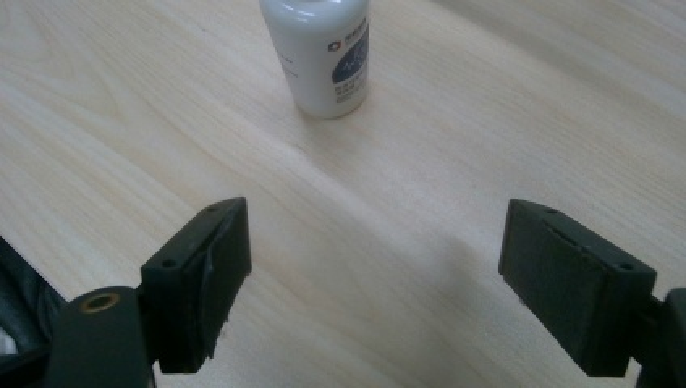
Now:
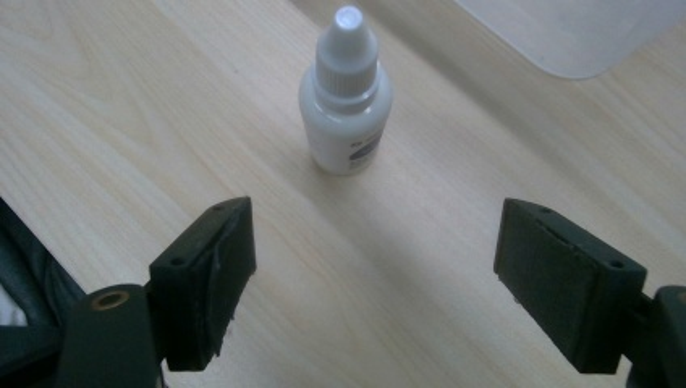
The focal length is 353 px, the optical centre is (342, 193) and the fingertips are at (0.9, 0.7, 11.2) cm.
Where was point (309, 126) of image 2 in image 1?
[278, 33]
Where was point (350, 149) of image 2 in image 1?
[329, 57]
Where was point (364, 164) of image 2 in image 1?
[355, 95]
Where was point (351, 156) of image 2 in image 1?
[334, 72]
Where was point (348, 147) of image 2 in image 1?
[327, 53]
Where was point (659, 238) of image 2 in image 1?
out of view
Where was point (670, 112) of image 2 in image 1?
out of view
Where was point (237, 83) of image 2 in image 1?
[206, 41]
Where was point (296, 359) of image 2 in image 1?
[302, 335]
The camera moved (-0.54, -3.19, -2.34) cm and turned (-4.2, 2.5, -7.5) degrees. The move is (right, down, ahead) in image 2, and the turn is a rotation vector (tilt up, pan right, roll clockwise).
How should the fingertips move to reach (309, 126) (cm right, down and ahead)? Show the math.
In image 1: (278, 33)
Lens distortion: small
With the camera's turn undone = (278, 33) rotated by (4.2, -2.5, 7.5) degrees = (283, -9)
Shift in y = -9 - 126 = -135 px
Pixels from centre = -9 - 193 = -202 px
Depth = (focal length × move down - pixels from centre × move ahead) / shift = (353 × (-3.19) - (-202) × (-2.34)) / (-135) = (-1126.07 - 472.68) / (-135) = -1598.75 / (-135) = 11.8 cm
Right of the camera = (x - centre x) × depth / focal length = (309 - 342) × 11.8 / 353 = -1.1 cm
Down from the camera = (y - centre y) × depth / focal length = (126 - 193) × 11.8 / 353 = -2.2 cm
Offset = (right, down, depth) - fingertips = (-1.1, -2.2, 11.8) - (0.9, 0.7, 11.2) = (-2.0, -2.9, 0.6) cm
Between the fingers? no
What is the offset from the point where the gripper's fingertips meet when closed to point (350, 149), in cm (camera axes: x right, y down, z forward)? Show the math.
In image 1: (329, 57)
Lens distortion: small
With the camera's turn undone = (329, 57) rotated by (4.2, -2.5, 7.5) degrees = (333, 25)
Shift in y = 25 - 149 = -124 px
Pixels from centre = 25 - 193 = -168 px
Depth = (focal length × move down - pixels from centre × move ahead) / shift = (353 × (-3.19) - (-168) × (-2.34)) / (-124) = (-1126.07 - 393.12) / (-124) = -1519.19 / (-124) = 12.3 cm
Right of the camera = (x - centre x) × depth / focal length = (350 - 342) × 12.3 / 353 = 0.3 cm
Down from the camera = (y - centre y) × depth / focal length = (149 - 193) × 12.3 / 353 = -1.5 cm
Offset = (right, down, depth) - fingertips = (0.3, -1.5, 12.3) - (0.9, 0.7, 11.2) = (-0.6, -2.2, 1.1) cm
Between the fingers? no
